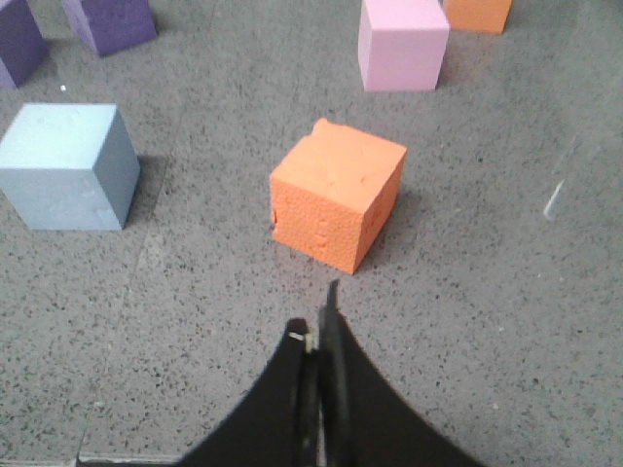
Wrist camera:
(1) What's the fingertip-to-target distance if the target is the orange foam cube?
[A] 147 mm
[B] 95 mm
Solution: [A]
